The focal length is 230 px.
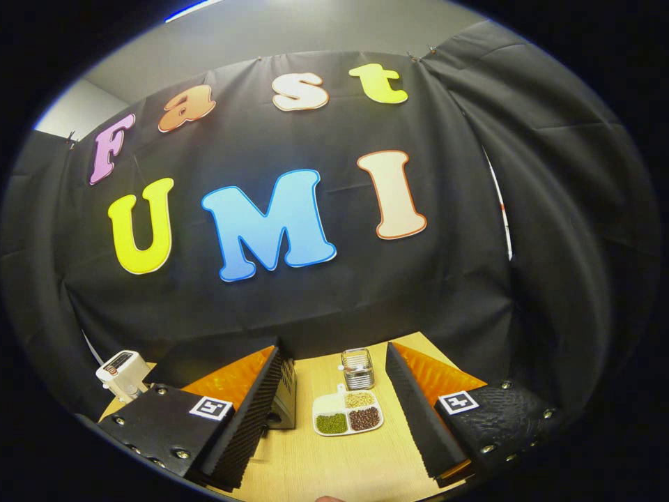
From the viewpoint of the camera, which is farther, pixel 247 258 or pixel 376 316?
pixel 376 316

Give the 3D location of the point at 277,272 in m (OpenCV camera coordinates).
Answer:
(-0.159, 0.069, 0.600)

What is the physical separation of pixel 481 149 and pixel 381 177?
46.9cm

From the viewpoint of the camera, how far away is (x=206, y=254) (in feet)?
1.838

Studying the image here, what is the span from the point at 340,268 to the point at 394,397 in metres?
0.424

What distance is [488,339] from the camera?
0.673 metres

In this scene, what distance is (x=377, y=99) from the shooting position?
0.612 metres

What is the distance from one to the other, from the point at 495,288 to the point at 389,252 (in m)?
0.486

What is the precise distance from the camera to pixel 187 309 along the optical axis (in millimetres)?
560

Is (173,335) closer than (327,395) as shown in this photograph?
No

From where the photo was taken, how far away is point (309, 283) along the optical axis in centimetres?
61.8

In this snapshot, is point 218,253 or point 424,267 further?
point 424,267

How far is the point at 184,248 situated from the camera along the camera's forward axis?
0.545 metres

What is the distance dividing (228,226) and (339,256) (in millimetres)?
327

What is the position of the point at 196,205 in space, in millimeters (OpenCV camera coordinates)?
(-397, -153, 540)

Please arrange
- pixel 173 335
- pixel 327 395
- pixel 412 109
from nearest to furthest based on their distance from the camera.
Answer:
pixel 327 395, pixel 173 335, pixel 412 109

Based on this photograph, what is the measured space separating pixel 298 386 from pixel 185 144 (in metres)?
0.896

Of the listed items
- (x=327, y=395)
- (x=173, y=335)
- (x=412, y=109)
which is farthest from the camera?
(x=412, y=109)

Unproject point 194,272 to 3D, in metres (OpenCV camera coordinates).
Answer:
(-0.411, 0.071, 0.556)

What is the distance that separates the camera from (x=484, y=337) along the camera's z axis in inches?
26.60

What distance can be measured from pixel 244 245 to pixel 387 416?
0.614 meters

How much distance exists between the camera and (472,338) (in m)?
0.680

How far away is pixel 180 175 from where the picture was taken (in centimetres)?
51.9
